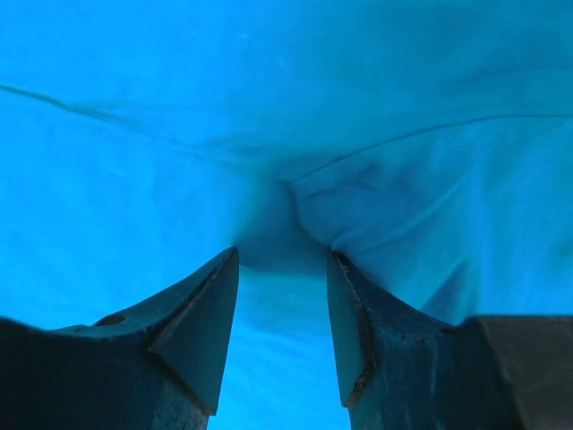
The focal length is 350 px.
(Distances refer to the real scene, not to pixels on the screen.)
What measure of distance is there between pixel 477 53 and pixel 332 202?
0.068m

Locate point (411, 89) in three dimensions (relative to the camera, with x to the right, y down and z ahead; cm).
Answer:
(3.8, -4.0, 11.3)

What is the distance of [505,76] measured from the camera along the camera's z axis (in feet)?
0.366

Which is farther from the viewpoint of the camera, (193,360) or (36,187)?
(36,187)

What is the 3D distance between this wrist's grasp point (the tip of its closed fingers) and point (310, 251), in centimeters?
1.2

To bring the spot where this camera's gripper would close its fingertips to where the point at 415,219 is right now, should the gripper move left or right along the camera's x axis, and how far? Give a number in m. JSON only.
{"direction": "right", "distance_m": 0.054}

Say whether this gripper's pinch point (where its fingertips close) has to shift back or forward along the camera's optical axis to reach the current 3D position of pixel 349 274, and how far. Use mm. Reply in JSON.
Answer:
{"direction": "back", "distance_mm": 39}

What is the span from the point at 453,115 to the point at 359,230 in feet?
0.180

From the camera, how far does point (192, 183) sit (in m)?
0.135

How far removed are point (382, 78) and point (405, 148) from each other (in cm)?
2.6

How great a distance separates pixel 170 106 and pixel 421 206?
99mm

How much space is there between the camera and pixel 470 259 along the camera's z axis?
15.0 cm

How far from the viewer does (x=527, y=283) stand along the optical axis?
0.158 metres

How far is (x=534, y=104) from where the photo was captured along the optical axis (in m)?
0.117

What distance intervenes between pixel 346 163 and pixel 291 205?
28 mm

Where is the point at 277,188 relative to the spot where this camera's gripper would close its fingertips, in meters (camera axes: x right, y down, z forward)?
(-0.001, -0.028, -0.014)

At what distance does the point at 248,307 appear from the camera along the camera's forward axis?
6.60 inches

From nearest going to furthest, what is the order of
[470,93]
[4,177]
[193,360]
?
1. [193,360]
2. [470,93]
3. [4,177]

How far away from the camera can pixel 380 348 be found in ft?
0.181

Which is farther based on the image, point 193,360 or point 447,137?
point 447,137

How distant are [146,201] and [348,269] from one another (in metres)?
0.083

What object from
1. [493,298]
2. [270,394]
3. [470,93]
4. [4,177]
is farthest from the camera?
[270,394]

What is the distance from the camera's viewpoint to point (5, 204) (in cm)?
14.0

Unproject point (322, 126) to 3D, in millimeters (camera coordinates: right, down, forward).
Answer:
(10, -30, 121)

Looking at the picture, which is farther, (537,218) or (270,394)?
(270,394)

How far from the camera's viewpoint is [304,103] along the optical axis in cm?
11.7

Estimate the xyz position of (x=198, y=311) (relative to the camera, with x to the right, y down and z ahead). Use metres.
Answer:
(-0.024, 0.025, 0.089)
